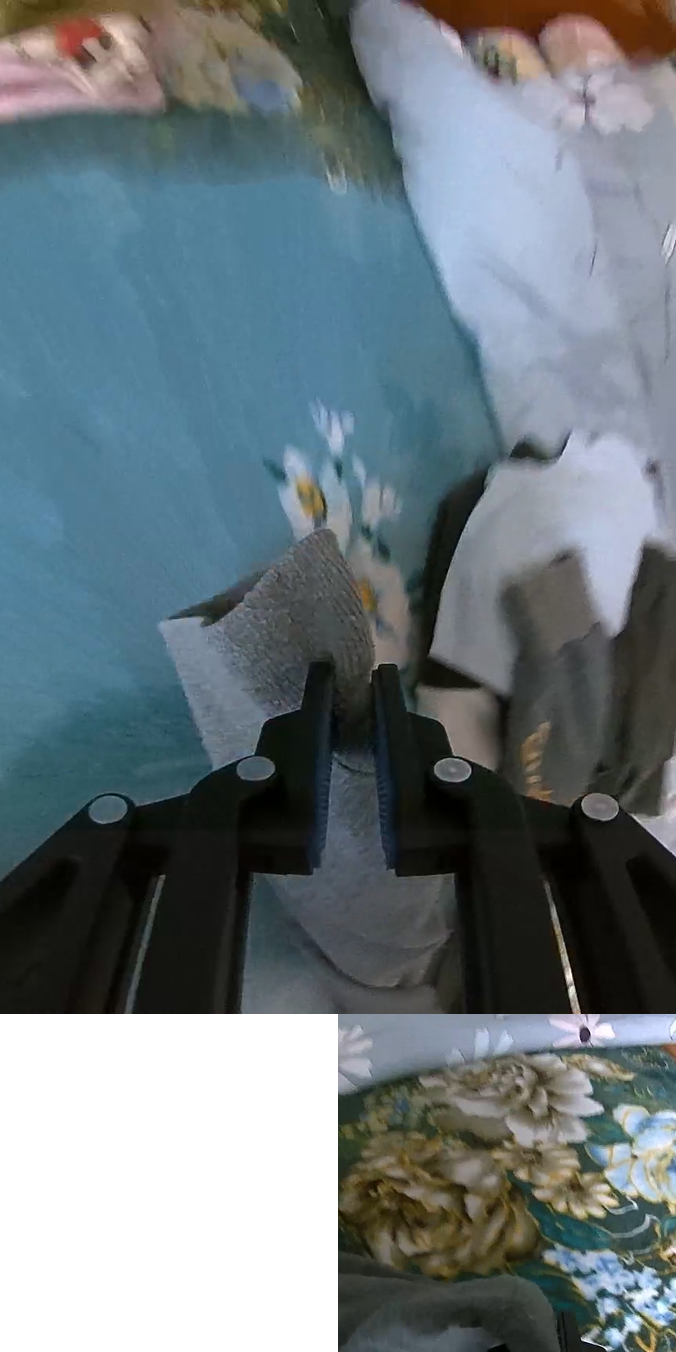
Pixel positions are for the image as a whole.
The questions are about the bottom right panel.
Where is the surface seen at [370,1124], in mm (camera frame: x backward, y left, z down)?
(-403, 180, -82)

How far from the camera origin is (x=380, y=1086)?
461 mm

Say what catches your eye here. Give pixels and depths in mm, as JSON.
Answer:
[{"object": "bed", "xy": [648, 1215], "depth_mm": 310}]

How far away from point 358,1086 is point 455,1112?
17.1 cm

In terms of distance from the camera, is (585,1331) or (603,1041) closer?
(585,1331)

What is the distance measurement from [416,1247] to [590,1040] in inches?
18.06

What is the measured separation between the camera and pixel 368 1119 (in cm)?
41.0

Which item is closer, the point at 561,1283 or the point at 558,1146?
the point at 561,1283

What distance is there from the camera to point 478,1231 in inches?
11.68

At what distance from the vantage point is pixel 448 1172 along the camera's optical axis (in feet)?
1.135

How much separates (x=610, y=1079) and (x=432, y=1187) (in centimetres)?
32.7

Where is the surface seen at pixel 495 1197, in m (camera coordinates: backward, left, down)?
(-0.324, 0.012, 0.015)

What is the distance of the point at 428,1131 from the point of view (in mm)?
391

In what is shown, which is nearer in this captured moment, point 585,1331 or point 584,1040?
point 585,1331

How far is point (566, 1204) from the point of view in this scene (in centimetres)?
32.1

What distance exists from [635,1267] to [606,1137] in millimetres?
176

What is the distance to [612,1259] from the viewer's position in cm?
27.8

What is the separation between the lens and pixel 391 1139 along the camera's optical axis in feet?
1.258
